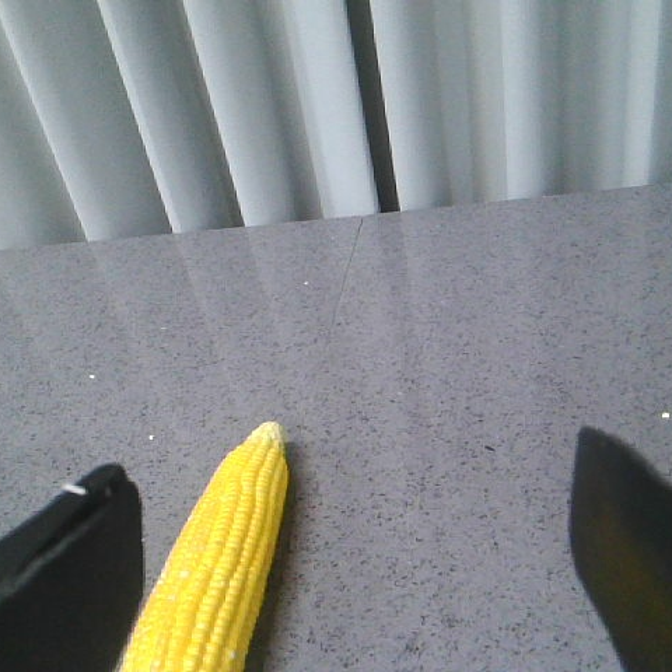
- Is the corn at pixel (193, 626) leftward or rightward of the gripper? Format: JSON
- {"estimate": "left"}
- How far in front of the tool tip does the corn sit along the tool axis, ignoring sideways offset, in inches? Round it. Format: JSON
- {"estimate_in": 5}
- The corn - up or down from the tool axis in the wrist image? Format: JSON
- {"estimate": "down"}
